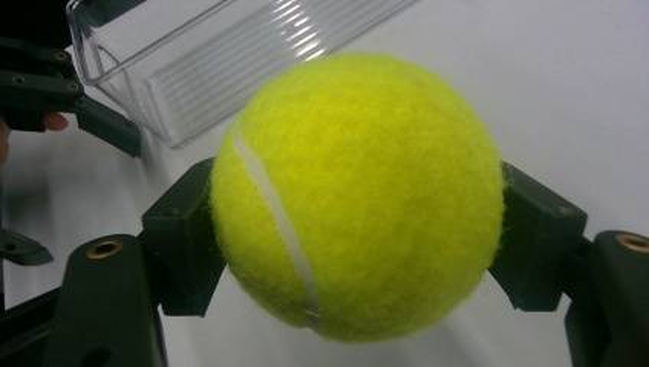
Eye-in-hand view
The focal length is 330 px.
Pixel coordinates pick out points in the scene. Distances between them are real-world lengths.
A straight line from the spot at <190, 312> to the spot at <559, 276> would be 8 centimetres long.
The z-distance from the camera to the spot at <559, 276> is 7 centimetres.
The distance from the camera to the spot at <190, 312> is 8 centimetres.
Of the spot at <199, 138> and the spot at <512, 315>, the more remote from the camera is the spot at <199, 138>.
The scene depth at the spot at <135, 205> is 23 centimetres.
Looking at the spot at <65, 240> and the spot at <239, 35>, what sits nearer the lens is the spot at <65, 240>.
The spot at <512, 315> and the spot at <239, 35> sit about 28 centimetres from each other.
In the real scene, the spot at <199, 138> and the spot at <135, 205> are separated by 6 centimetres, point to point.
